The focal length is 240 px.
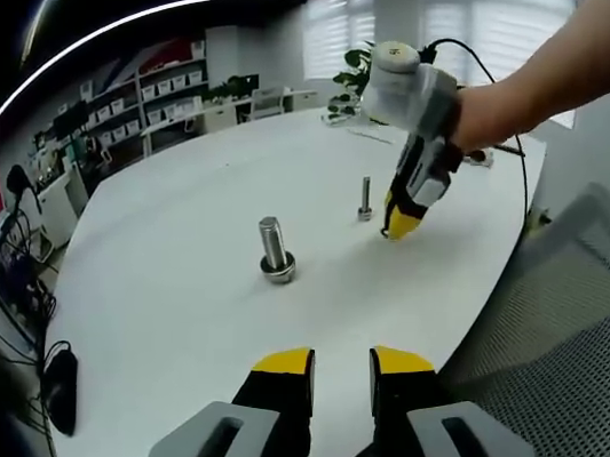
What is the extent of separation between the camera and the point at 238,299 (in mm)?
241

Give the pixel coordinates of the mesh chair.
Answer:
(576, 330)

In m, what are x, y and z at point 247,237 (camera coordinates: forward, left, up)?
(0.329, 0.079, -0.011)

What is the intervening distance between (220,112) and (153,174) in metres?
2.52

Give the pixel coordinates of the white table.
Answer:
[187,193]

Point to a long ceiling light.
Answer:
[143,13]

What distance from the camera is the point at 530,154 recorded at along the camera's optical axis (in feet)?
2.10

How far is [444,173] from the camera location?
7.46 inches

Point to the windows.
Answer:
(461, 22)

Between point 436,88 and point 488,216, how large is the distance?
0.901ft

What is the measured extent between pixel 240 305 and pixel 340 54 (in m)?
4.05

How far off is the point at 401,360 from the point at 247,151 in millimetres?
685

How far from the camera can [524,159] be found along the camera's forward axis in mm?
575

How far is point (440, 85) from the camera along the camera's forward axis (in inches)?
5.78

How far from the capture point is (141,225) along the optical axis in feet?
1.31

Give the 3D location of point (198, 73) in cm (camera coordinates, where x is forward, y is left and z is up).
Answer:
(418.8, 246.7, 341.2)

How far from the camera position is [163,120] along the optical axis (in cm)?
427.0

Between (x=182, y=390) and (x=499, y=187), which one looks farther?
(x=499, y=187)

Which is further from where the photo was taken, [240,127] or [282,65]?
[282,65]

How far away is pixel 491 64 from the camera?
4.626 ft

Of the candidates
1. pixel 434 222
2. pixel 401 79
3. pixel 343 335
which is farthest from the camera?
pixel 434 222

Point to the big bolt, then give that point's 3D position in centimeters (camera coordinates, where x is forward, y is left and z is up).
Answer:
(275,248), at (23.5, 2.9, -1.9)
